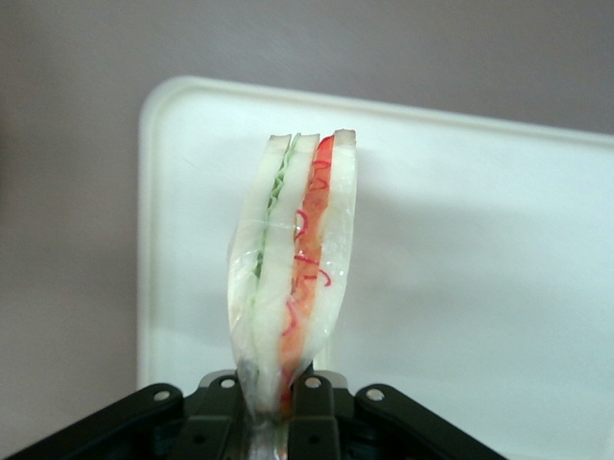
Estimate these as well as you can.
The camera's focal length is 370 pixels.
To fit around the sandwich at (293,264), the fingers should spread 4.6cm.
